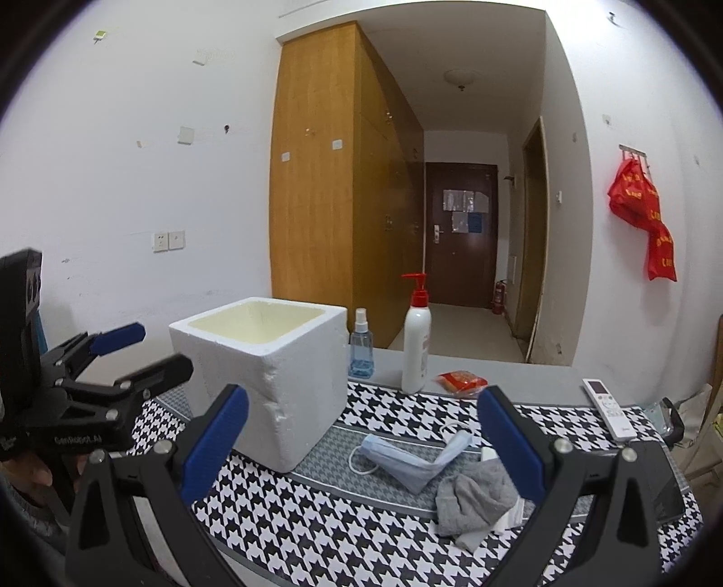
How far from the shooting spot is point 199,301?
122.9cm

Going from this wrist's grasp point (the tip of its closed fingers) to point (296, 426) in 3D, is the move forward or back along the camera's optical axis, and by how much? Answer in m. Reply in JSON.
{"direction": "forward", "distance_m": 0.150}

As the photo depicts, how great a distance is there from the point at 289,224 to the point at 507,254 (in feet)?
9.968

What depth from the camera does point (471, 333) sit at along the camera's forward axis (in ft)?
8.993

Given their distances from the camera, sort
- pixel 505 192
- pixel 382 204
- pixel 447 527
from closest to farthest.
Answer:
1. pixel 447 527
2. pixel 382 204
3. pixel 505 192

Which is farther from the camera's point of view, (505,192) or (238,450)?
(505,192)

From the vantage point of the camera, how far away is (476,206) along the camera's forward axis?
11.120 feet

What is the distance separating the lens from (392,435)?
34.9 centimetres

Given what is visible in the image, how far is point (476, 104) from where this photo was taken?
2.296m

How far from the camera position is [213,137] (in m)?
1.107

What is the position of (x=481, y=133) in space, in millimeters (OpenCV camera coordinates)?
(1682, -2449, 3084)

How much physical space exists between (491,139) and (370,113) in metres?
2.574

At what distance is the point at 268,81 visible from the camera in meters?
1.314

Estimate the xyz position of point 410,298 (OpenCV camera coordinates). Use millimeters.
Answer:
(568, -100, 3204)

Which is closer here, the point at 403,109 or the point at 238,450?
the point at 238,450

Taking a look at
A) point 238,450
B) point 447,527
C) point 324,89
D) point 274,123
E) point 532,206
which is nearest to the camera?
point 447,527

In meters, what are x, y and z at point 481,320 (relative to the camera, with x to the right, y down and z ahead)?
(1.461, 0.165, 3.153)

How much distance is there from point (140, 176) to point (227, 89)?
0.754 m

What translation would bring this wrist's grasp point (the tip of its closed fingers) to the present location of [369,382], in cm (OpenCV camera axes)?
(1.3, 10.0, 36.0)

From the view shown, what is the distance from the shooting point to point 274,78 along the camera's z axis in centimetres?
135.8

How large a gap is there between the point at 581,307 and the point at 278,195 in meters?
1.852

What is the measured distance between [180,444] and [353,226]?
1505mm

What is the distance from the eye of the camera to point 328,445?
328 millimetres

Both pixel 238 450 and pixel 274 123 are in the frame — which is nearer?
pixel 238 450

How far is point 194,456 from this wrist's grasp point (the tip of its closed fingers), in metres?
0.084

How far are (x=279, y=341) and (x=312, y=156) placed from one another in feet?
4.997

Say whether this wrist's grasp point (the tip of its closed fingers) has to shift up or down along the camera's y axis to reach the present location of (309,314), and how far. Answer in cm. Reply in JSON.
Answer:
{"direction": "up", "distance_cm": 2.7}
